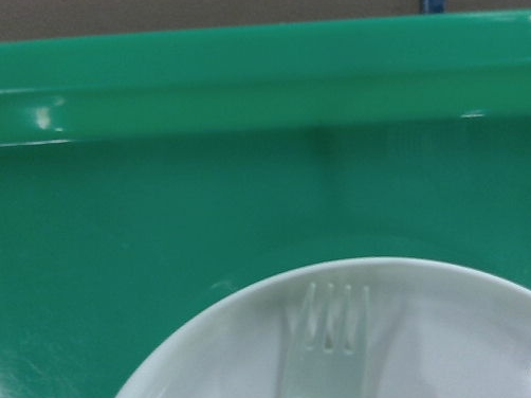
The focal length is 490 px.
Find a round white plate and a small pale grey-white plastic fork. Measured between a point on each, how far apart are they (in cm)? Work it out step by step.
Round white plate: at (476, 360), depth ≈ 15.3 cm
Small pale grey-white plastic fork: at (324, 371), depth ≈ 15.3 cm
Offset across the image ≈ 4.8 cm
Depth offset = 15.3 - 15.3 = 0.0 cm
Distance = sqrt(offset across the image^2 + depth offset^2) = sqrt(4.8^2 + 0.0^2) = 4.8 cm
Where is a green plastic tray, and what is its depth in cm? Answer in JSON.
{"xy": [143, 175], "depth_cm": 16.0}
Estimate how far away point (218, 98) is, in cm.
13.7
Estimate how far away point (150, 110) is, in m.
0.142
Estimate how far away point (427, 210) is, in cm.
15.9
